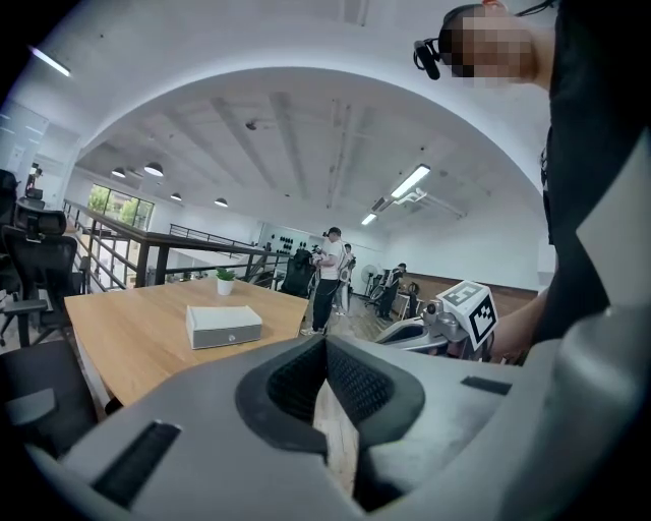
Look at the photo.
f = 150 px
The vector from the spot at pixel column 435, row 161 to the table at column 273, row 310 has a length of 3.36 m.
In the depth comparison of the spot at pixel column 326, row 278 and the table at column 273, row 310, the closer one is the table at column 273, row 310.
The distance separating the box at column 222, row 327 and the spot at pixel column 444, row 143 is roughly 3.32 m.
